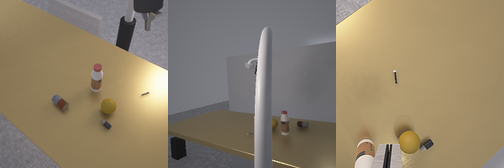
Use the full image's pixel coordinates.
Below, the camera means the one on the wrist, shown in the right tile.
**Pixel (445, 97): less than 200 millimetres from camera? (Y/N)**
N.

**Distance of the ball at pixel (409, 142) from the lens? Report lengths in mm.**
Around 343 millimetres.

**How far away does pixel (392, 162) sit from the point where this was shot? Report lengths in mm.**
Around 84 millimetres.

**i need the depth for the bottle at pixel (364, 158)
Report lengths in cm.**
Around 27.4 centimetres.

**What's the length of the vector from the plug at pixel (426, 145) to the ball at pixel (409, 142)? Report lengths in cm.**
Around 8.1 centimetres.

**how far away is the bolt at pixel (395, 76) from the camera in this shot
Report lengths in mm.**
Around 368 millimetres.

